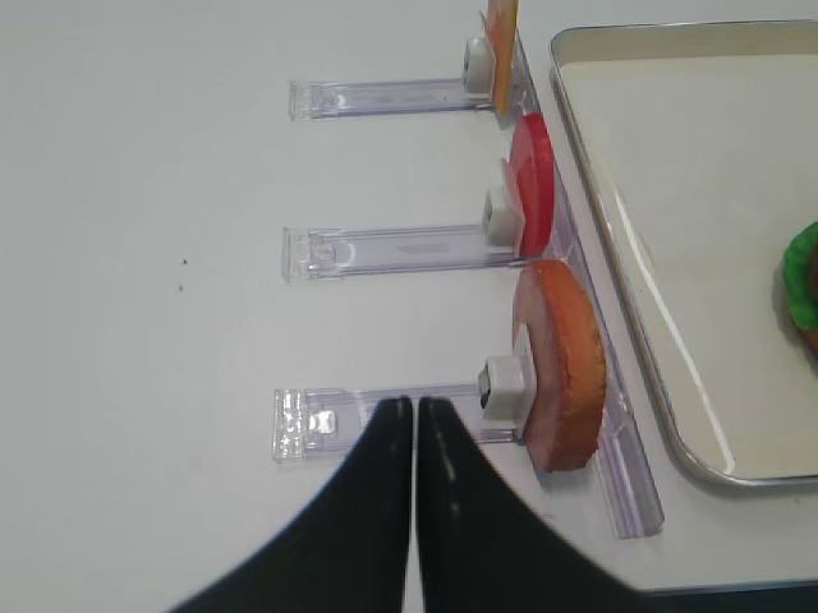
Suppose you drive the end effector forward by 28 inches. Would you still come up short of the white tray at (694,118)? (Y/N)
N
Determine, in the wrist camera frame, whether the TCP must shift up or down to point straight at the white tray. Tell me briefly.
Up from the camera's view.
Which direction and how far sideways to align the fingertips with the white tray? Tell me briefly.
From here, 8.2 inches right.
